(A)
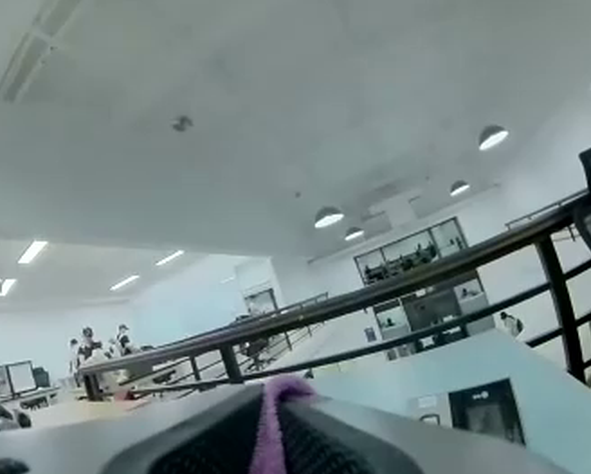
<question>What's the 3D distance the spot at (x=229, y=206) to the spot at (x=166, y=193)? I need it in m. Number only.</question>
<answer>1.15</answer>
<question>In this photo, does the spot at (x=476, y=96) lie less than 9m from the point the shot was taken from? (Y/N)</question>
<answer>Y</answer>
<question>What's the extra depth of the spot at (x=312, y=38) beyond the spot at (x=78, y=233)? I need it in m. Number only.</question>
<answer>0.45</answer>
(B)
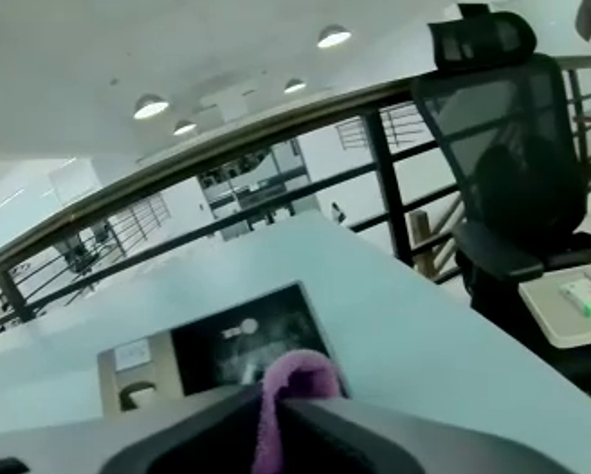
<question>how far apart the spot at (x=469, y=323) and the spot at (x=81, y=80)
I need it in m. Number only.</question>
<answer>4.87</answer>
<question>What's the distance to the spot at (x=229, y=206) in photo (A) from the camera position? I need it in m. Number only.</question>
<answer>4.14</answer>
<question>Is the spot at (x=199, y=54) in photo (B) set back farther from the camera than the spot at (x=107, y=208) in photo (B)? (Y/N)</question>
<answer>Y</answer>
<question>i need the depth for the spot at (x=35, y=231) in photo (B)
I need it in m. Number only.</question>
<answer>0.65</answer>
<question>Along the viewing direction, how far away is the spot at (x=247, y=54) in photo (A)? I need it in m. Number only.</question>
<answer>2.56</answer>
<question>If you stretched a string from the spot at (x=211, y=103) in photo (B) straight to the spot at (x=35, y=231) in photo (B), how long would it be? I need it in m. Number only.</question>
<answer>5.50</answer>
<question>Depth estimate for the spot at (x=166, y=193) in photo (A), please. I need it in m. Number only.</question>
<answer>3.15</answer>
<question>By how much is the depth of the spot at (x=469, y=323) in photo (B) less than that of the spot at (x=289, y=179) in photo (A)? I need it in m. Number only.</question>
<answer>4.64</answer>
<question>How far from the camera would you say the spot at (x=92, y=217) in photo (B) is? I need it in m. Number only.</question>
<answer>0.69</answer>
